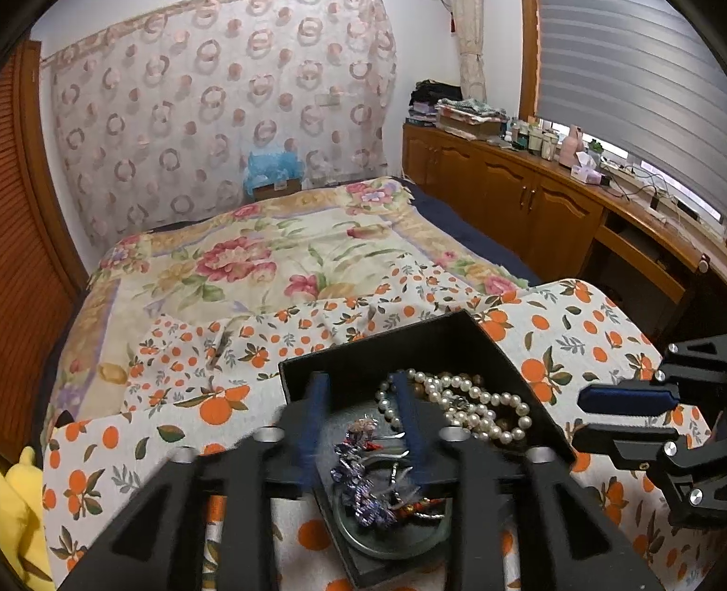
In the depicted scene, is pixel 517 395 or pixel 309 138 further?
pixel 309 138

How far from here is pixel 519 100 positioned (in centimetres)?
133.6

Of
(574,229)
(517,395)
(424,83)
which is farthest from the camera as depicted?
(424,83)

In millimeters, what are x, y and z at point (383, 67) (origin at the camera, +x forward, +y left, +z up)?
(1524, -135, 1556)

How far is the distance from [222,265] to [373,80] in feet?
5.28

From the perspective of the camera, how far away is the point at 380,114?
173.8 centimetres

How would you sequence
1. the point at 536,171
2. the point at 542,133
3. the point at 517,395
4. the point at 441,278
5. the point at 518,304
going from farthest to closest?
the point at 542,133 > the point at 536,171 > the point at 441,278 > the point at 518,304 > the point at 517,395

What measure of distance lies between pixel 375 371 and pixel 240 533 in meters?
0.15

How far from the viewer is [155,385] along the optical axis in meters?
0.47

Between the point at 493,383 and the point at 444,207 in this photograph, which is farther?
the point at 444,207

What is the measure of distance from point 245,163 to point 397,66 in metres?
1.25

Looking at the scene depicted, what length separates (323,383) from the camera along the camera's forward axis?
0.365 feet

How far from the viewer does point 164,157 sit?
131.9 centimetres

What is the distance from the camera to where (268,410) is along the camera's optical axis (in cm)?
18.9

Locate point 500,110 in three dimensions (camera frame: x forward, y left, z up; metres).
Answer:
(1.326, -0.809, 1.108)

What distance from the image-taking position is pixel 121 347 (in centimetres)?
53.1

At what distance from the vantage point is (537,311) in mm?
269

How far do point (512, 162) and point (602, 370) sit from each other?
1356 mm

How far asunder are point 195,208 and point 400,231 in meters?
1.42

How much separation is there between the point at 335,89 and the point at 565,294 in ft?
6.15

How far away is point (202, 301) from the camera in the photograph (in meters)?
0.70

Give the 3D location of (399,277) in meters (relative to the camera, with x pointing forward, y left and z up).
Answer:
(0.659, -0.083, 0.040)

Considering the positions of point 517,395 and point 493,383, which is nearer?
point 517,395
